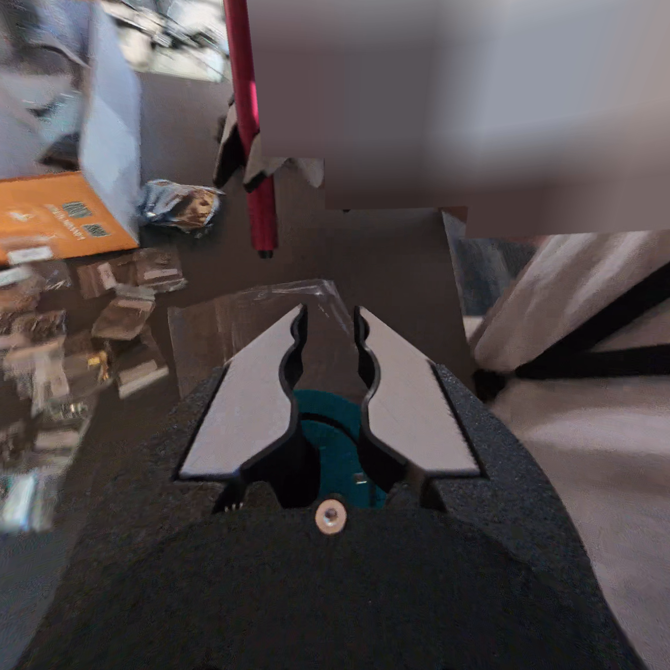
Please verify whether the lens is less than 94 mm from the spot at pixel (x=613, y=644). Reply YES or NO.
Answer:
YES
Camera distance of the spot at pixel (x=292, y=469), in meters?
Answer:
0.075 m
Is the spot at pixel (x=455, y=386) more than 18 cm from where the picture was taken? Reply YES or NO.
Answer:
NO
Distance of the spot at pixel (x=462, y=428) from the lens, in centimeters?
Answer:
7.3 cm
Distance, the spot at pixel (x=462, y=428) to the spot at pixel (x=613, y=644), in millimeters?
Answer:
39 mm
